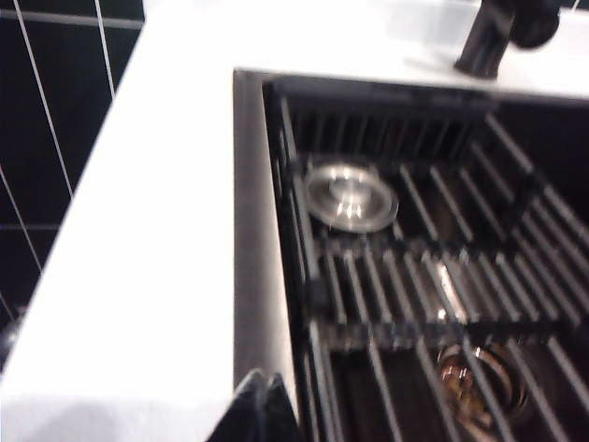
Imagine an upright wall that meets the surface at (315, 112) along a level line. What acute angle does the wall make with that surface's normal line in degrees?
85°.
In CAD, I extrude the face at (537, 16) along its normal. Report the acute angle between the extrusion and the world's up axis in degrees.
88°.
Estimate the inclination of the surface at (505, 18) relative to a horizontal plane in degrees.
82°.
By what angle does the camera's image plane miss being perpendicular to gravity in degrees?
49°.
